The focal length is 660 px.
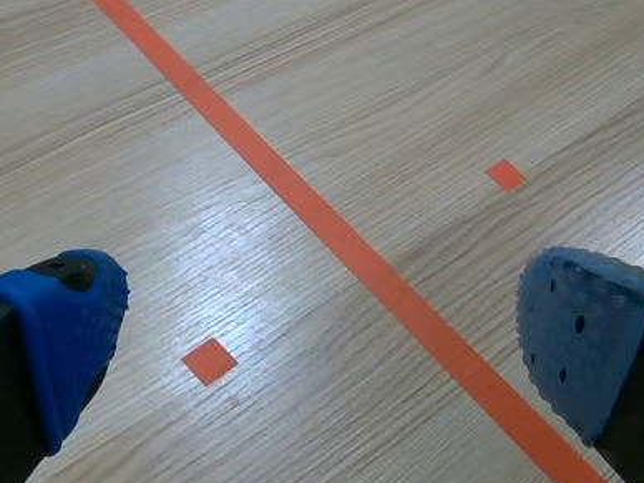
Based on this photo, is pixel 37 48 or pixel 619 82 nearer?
pixel 37 48

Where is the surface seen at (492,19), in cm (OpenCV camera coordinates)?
(12.5, -16.5, 49.6)

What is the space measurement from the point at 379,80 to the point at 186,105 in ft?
0.425

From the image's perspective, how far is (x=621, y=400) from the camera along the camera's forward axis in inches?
3.92

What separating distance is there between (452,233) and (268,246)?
104 millimetres

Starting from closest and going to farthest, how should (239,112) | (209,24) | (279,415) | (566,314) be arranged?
1. (566,314)
2. (279,415)
3. (239,112)
4. (209,24)

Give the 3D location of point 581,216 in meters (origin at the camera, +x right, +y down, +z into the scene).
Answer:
(0.150, -0.014, 0.392)

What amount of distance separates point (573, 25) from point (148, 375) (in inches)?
15.80

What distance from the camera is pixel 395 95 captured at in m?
0.437

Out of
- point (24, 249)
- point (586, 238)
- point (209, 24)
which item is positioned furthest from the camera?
point (209, 24)

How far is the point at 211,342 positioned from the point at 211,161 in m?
0.119

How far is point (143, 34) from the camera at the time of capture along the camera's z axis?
45.0 cm

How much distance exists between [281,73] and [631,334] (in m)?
0.372

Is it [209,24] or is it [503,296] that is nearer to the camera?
[503,296]

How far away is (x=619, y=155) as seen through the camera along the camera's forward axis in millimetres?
425

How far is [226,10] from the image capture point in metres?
0.472

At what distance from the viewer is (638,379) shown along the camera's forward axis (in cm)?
9.5

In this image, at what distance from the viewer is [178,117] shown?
0.405 metres

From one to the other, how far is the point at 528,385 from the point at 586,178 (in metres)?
0.152

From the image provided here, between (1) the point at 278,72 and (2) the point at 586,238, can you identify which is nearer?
(2) the point at 586,238

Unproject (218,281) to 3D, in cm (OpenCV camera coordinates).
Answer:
(-5.5, 2.1, 33.9)

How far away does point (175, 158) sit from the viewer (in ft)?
1.265

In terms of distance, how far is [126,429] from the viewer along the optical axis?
289mm
